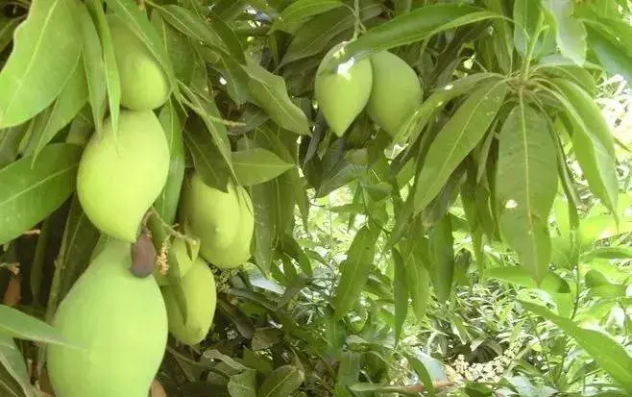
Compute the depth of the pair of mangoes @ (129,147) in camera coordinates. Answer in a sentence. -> That's 1.07 m.
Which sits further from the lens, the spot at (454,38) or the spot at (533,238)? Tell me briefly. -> Farther: the spot at (454,38)
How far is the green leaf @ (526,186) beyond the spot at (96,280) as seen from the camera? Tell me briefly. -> Something like 0.17 m.
